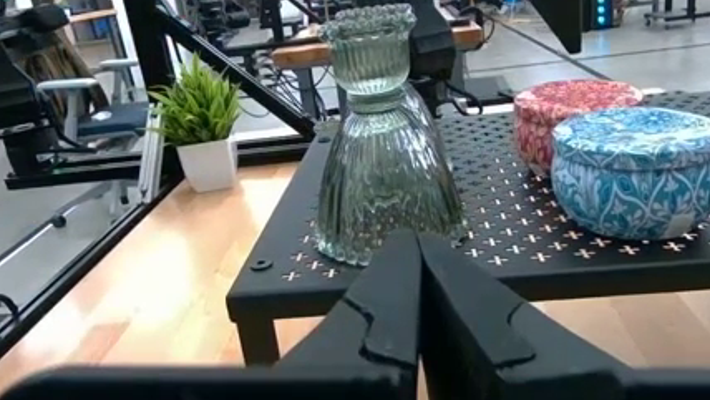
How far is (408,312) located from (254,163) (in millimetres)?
745

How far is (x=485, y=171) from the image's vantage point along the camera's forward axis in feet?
0.92

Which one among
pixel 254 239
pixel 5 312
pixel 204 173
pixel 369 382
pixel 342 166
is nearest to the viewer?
pixel 369 382

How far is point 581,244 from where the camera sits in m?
0.20

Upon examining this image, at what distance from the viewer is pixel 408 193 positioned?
208 millimetres

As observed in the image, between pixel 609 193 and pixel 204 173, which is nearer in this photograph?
pixel 609 193

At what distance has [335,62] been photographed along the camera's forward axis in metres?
0.21

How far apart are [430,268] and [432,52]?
629mm

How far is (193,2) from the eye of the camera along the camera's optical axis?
11.304 ft

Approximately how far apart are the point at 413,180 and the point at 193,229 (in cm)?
43.4

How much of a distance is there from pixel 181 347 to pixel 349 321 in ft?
1.19

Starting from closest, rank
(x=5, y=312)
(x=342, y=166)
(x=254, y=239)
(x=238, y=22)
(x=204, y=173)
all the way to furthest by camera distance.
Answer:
1. (x=342, y=166)
2. (x=5, y=312)
3. (x=254, y=239)
4. (x=204, y=173)
5. (x=238, y=22)

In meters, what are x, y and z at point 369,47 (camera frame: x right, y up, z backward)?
(0.005, 0.057, -0.198)

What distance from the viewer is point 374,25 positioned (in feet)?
0.65

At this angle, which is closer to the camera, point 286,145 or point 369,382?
point 369,382

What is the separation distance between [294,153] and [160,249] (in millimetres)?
284

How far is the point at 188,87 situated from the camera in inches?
25.72

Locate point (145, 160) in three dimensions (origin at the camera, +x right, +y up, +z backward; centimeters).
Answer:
(-26.4, 5.1, -68.3)

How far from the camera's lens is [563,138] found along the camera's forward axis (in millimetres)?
207

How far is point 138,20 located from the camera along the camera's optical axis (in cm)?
68.6

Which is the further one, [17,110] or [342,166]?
[17,110]

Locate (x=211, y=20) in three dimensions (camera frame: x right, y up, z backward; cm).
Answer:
(-91.3, 114.4, -339.6)

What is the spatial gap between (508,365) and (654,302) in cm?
37.6
